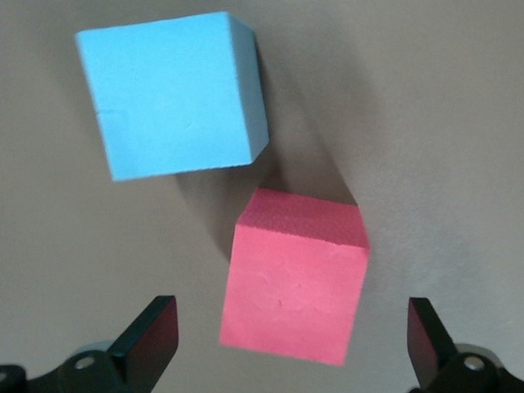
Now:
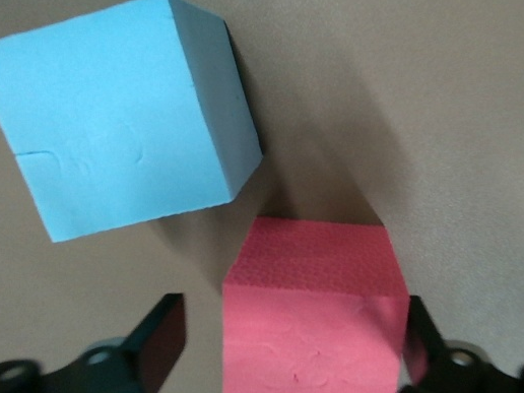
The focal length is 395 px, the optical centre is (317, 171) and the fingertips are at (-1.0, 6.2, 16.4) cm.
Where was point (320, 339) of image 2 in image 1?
[302, 274]
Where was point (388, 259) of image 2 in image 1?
[358, 227]
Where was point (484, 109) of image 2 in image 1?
[444, 122]
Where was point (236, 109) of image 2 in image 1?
[256, 99]
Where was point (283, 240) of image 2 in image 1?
[279, 205]
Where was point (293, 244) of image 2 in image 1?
[287, 208]
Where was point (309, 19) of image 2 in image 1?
[318, 38]
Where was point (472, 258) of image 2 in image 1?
[423, 239]
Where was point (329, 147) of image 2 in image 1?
[321, 139]
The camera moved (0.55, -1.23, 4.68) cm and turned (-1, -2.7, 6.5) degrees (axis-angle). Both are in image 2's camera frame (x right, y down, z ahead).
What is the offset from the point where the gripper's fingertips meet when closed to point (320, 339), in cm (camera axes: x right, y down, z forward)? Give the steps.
In image 1: (302, 274)
Lens distortion: small
Without the rotation = (302, 274) rotated by (1, 2.7, -6.5) degrees = (332, 267)
Shift in y = 267 - 339 = -72 px
Pixels from centre = 267 - 171 = 96 px
Depth = (focal length * move down - pixels from centre * move ahead) / shift = (395 * (-1.23) - 96 * 4.68) / (-72) = (-485.85 - 449.28) / (-72) = -935.13 / (-72) = 13.0 cm
Right of the camera = (x - centre x) * depth / focal length = (320 - 317) * 13.0 / 395 = 0.1 cm
Down from the camera = (y - centre y) * depth / focal length = (339 - 171) * 13.0 / 395 = 5.5 cm
From the fingertips = (right, down, depth) - fingertips = (0.1, 5.5, 13.0) - (-1.0, 6.2, 16.4) = (1.1, -0.7, -3.4) cm
If I closed now, would that point be between the fingertips? maybe
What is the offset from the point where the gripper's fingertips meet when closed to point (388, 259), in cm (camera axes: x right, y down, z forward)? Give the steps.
In image 1: (358, 227)
Lens distortion: small
Without the rotation = (358, 227) rotated by (1, 2.7, -6.5) degrees = (382, 214)
Shift in y = 214 - 259 = -45 px
Pixels from centre = 214 - 171 = 43 px
Depth = (focal length * move down - pixels from centre * move ahead) / shift = (395 * (-1.23) - 43 * 4.68) / (-45) = (-485.85 - 201.24) / (-45) = -687.09 / (-45) = 15.3 cm
Right of the camera = (x - centre x) * depth / focal length = (388 - 317) * 15.3 / 395 = 2.8 cm
Down from the camera = (y - centre y) * depth / focal length = (259 - 171) * 15.3 / 395 = 3.4 cm
From the fingertips = (right, down, depth) - fingertips = (2.8, 3.4, 15.3) - (-1.0, 6.2, 16.4) = (3.8, -2.8, -1.1) cm
If I closed now, would that point be between the fingertips? no
